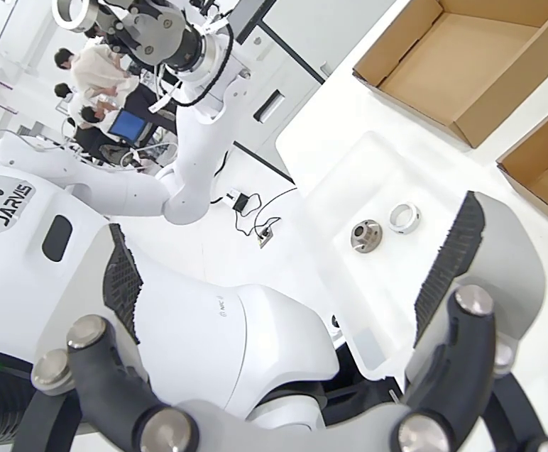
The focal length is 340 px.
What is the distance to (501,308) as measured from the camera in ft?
0.257

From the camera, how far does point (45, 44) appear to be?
5.370m

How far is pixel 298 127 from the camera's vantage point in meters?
0.880

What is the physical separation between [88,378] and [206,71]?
47.1 centimetres

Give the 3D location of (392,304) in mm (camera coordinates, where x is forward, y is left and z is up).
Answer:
(469, -159, -111)

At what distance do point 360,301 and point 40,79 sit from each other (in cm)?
696.2

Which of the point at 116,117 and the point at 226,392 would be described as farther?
the point at 116,117

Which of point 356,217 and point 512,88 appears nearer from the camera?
point 512,88

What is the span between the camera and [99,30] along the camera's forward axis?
0.373 metres

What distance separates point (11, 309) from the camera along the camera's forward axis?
11.87 inches

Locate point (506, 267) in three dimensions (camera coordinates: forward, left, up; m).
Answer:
(0.078, -0.055, -0.010)

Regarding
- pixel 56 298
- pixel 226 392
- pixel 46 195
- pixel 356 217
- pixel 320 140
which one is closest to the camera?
pixel 56 298

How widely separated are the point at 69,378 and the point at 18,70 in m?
7.281

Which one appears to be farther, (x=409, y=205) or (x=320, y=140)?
(x=320, y=140)

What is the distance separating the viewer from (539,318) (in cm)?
33.1

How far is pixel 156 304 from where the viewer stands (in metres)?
0.445

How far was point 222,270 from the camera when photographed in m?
2.515

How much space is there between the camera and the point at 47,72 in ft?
18.356

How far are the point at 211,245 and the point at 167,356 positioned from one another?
2427mm

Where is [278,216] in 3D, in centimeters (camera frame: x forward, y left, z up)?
(223.1, -0.2, 5.2)

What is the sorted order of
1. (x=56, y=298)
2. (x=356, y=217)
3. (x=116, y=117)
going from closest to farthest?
(x=56, y=298) → (x=356, y=217) → (x=116, y=117)

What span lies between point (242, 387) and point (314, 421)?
141mm
